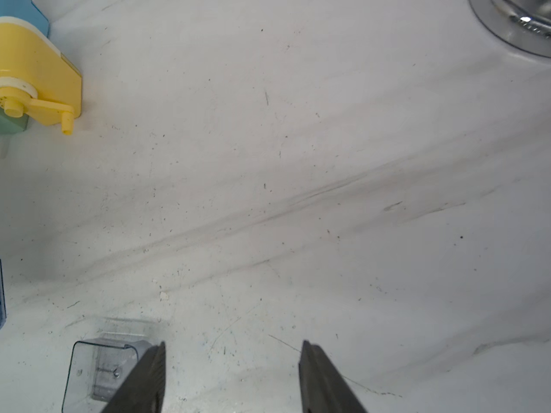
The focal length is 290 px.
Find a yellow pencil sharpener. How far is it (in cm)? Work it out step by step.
Pixel: (31, 78)
Edges: (19, 116), (45, 36)
Size in the image = sqrt((45 - 19)^2 + (116 - 36)^2) = 84 px
Physical size: about 8.2 cm
Distance from the camera = focal length * physical size / size in the image = 290 * 8.2 / 84 = 28.3 cm
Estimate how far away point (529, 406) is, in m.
0.191
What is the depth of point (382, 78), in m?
0.273
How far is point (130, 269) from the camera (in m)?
0.271
